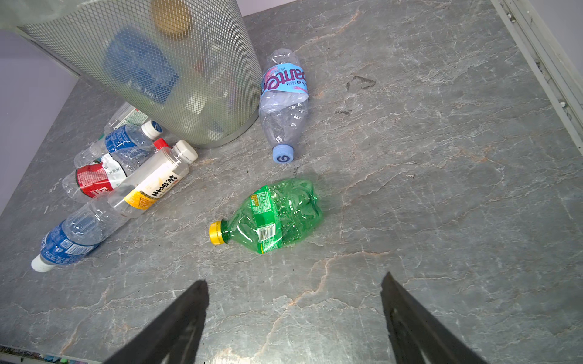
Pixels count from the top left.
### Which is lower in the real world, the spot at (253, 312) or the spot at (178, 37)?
The spot at (253, 312)

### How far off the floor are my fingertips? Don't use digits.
Nineteen centimetres

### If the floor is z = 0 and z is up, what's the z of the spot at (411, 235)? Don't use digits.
Zero centimetres

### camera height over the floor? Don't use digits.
Twenty-nine centimetres

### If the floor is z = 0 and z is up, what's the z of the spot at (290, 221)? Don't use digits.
Four centimetres

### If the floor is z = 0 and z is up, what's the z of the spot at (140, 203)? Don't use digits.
Four centimetres

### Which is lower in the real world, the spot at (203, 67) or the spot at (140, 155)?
The spot at (140, 155)

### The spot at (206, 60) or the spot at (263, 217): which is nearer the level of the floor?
The spot at (263, 217)

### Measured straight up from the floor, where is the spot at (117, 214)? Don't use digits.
Five centimetres

